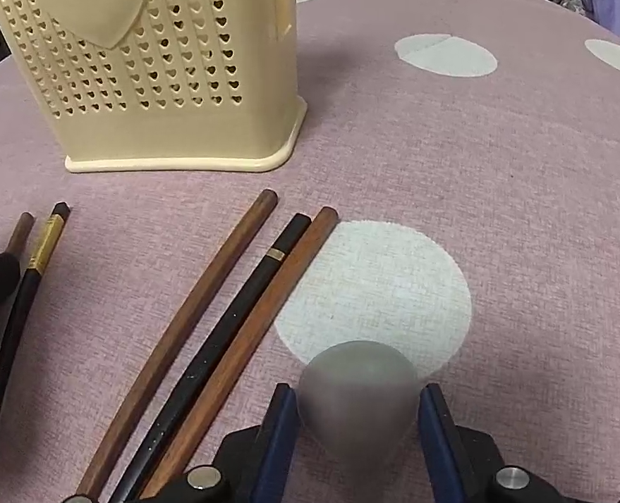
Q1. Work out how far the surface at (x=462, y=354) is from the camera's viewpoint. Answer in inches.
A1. 5.2

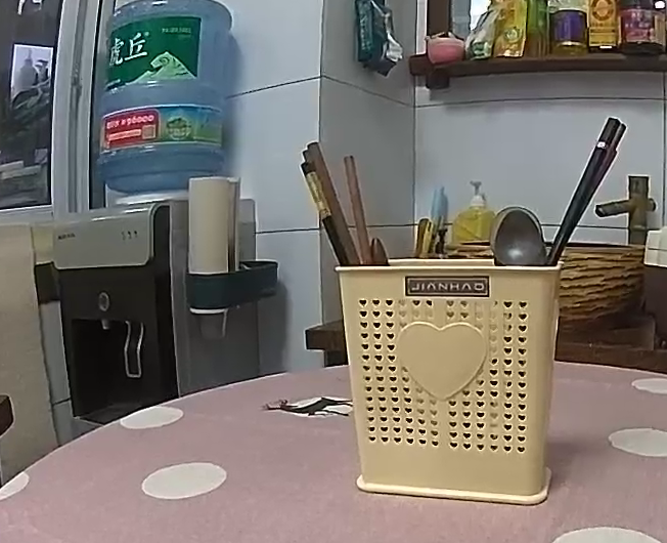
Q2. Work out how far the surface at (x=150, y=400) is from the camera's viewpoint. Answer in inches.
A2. 44.3

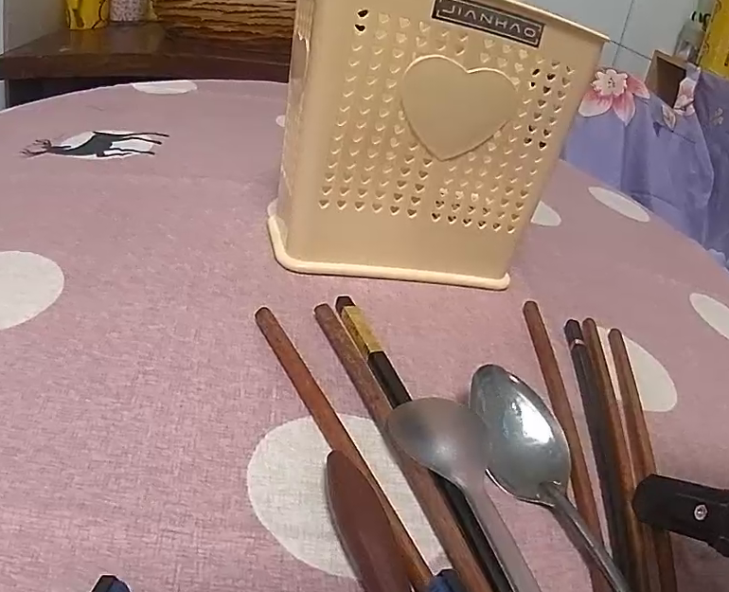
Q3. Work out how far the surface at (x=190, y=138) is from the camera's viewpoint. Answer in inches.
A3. 17.1

